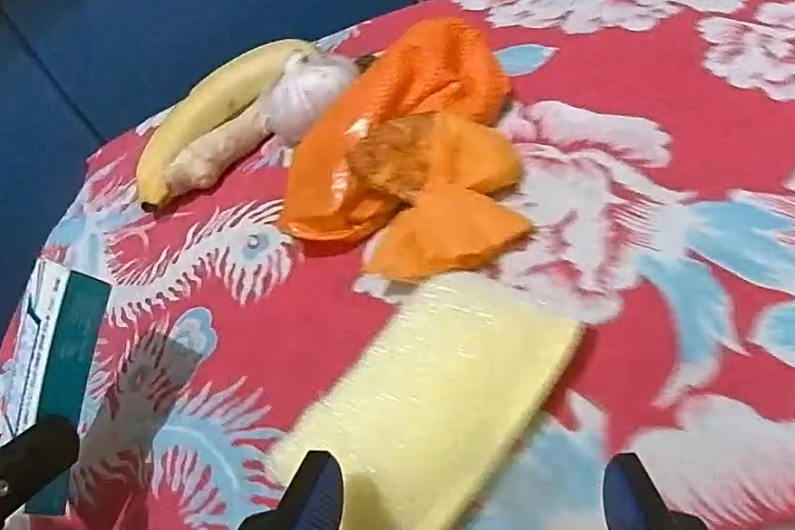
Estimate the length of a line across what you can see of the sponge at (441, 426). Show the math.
Real size: about 5.0 cm
Endpoints: (361, 355), (498, 476)
Apparent size = sqrt((498 - 361)^2 + (476 - 355)^2) = 183 px
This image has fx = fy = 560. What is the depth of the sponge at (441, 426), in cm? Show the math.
Depth = focal length * real size / apparent size = 560 * 5.0 / 183 = 15.3 cm
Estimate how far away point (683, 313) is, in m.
0.157
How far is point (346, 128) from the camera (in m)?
0.213
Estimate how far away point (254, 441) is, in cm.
17.8
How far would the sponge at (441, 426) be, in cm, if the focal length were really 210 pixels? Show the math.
Depth = focal length * real size / apparent size = 210 * 5.0 / 183 = 5.7 cm
